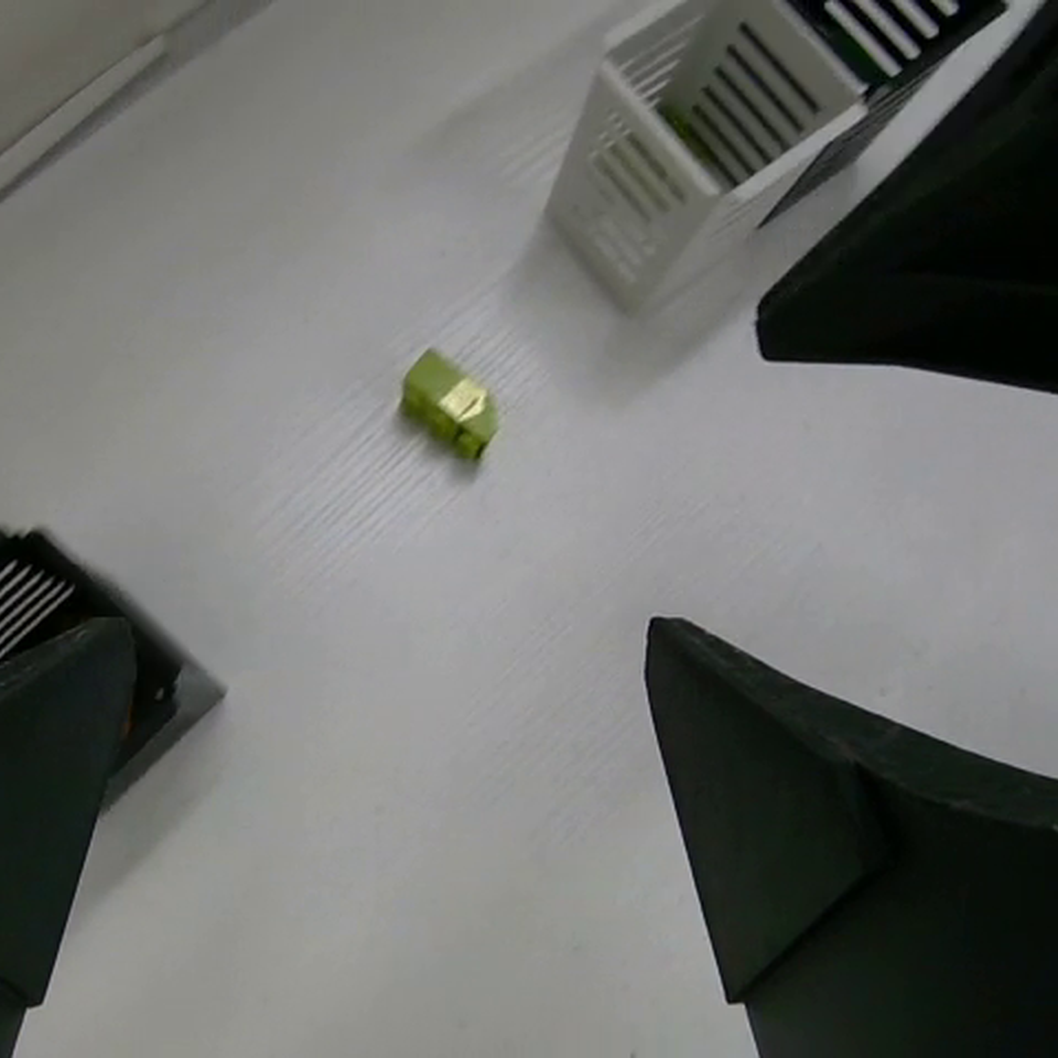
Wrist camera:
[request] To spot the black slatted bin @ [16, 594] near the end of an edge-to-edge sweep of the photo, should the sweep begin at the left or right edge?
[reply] Right.
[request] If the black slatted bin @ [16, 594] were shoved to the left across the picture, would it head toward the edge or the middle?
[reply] The edge.
